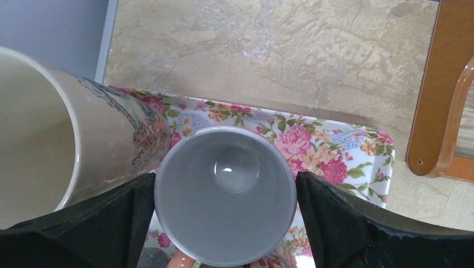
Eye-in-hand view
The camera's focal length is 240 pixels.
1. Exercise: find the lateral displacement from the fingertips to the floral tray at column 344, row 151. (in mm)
About 108 millimeters to the right, I think.
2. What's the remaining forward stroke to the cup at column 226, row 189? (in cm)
0.6 centimeters in the pointing direction.
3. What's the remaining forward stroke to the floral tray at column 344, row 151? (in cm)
Looks like 6.4 centimeters.
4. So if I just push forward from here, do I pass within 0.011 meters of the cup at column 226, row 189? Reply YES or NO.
NO
